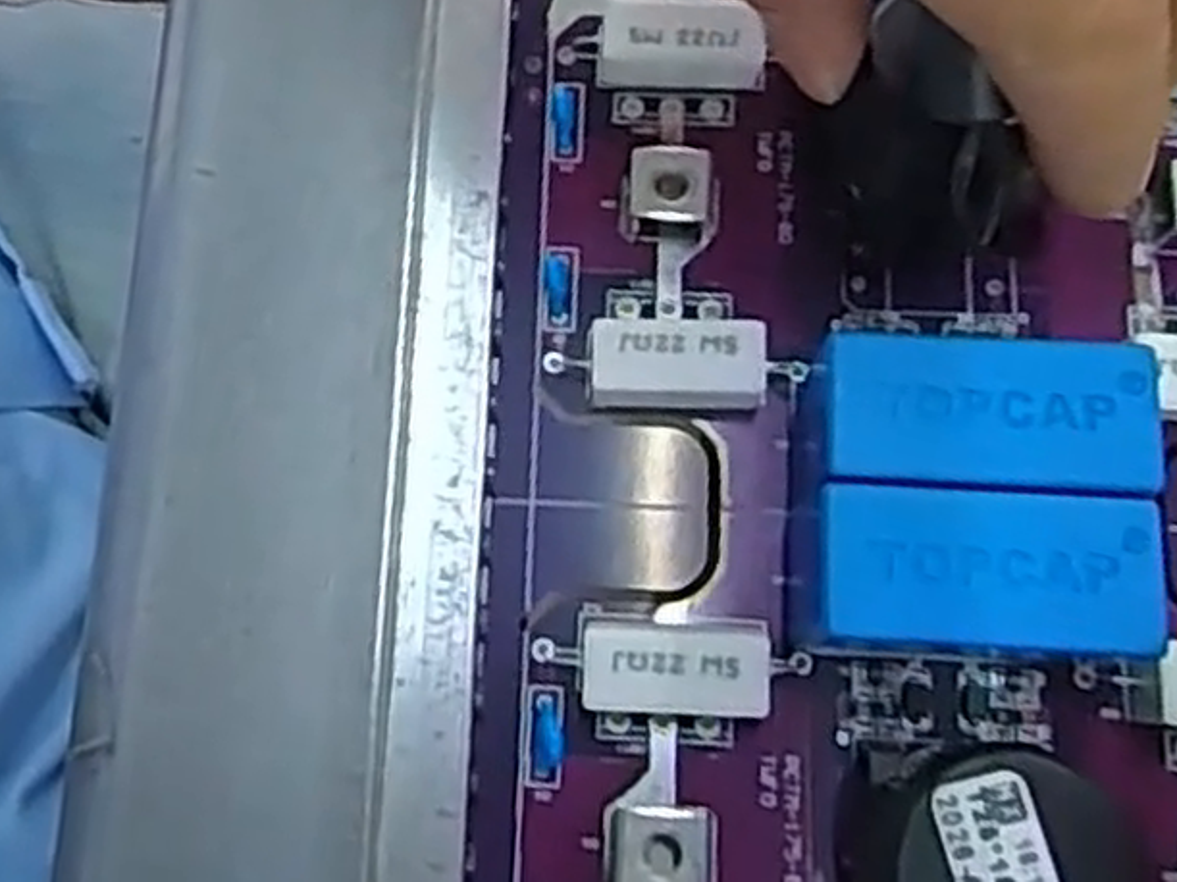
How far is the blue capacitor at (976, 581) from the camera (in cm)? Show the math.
Endpoints: (790, 564), (1165, 578)
Actual span ≈ 4.3 cm
Apparent span = sqrt((1165 - 790)^2 + (578 - 564)^2) = 375 px
Focal length ≈ 1410 px
Distance from the camera = focal length * actual span / apparent span = 1410 * 4.3 / 375 = 16.2 cm
